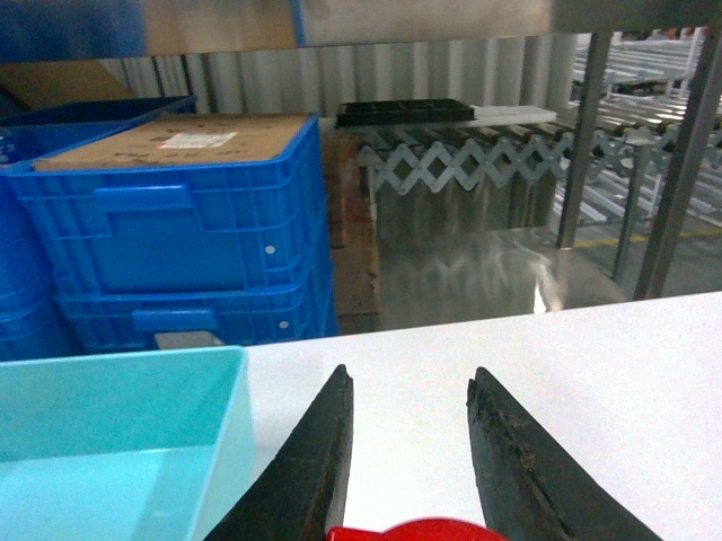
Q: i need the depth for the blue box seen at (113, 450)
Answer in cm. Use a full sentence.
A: Measured from the camera, the blue box seen at (113, 450) is 38.9 centimeters away.
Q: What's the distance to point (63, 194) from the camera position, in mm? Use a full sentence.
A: The distance from the camera to point (63, 194) is 499 millimeters.
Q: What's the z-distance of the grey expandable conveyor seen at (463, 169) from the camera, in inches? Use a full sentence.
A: Measured from the camera, the grey expandable conveyor seen at (463, 169) is 52.2 inches away.
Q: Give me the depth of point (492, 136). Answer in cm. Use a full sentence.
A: From where the picture was taken, point (492, 136) is about 127.6 centimeters away.
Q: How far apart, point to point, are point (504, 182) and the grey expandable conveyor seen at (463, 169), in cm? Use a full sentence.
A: The segment joining point (504, 182) and the grey expandable conveyor seen at (463, 169) has a length of 12.5 centimeters.
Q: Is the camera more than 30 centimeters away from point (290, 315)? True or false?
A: true
